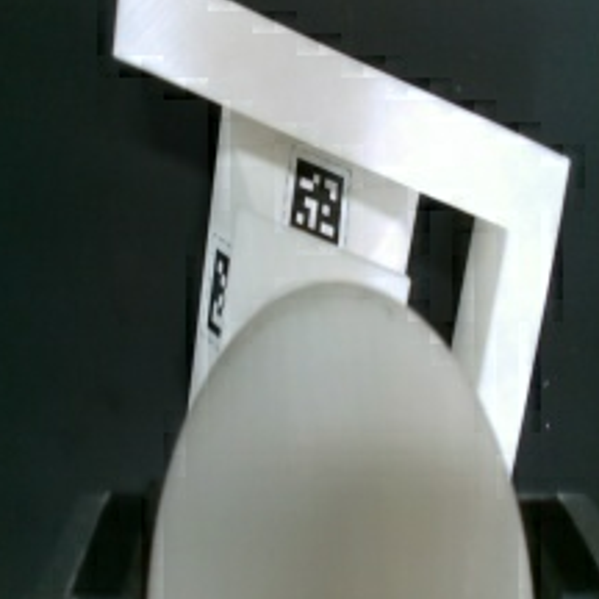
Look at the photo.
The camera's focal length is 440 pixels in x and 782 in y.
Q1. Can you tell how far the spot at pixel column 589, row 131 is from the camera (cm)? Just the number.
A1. 19.6

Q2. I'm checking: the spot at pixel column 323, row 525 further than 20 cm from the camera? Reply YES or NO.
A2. NO

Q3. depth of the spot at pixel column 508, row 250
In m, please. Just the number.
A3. 0.169

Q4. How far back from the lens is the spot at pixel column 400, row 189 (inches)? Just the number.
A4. 7.3

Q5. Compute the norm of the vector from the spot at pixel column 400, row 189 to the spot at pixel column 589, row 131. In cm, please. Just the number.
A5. 8.9

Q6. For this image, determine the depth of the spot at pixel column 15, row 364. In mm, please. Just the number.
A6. 202

